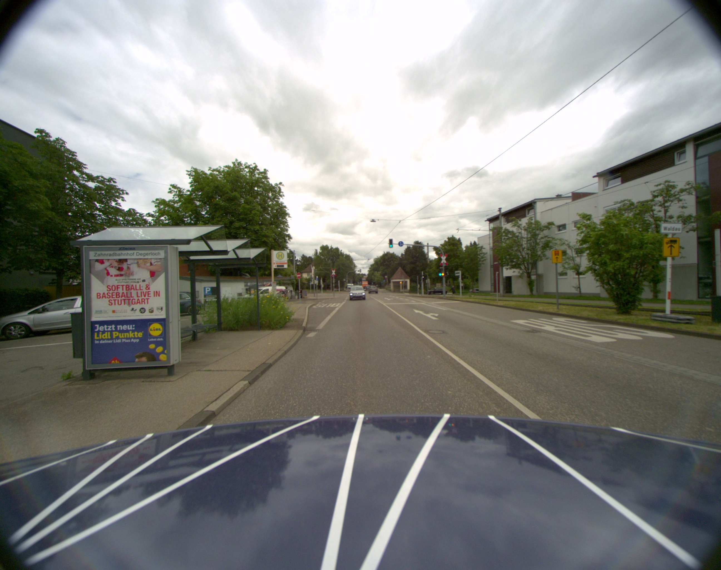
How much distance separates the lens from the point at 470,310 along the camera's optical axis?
15526mm

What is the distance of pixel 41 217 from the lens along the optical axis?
9.79 m

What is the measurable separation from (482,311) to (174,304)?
1501cm

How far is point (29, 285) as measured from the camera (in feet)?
51.8

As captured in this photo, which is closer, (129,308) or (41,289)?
(129,308)

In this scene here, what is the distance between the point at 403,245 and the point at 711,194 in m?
20.8

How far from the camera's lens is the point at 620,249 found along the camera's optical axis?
9078 millimetres

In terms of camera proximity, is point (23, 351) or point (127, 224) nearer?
point (23, 351)

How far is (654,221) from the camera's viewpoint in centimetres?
1658

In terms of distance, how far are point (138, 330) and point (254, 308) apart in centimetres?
472

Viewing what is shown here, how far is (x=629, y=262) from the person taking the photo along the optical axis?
9.70 metres

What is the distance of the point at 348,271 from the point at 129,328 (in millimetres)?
69285

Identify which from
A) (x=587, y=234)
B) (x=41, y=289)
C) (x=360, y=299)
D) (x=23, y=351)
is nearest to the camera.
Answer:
(x=23, y=351)

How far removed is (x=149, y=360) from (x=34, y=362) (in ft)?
16.4

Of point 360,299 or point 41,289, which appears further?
point 360,299

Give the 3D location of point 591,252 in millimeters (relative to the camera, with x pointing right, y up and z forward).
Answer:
(9325, 1437, 10277)

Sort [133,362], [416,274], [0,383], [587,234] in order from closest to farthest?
[133,362] < [0,383] < [587,234] < [416,274]

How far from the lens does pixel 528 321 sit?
10783mm

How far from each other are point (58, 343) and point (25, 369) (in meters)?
3.66

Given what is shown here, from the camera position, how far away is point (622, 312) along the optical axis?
31.7ft

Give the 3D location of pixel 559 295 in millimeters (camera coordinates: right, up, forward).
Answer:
(21009, -772, 26900)

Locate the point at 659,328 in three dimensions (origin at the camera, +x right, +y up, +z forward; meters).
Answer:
(9.10, -1.22, 7.73)

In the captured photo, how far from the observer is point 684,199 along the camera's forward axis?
1723 cm
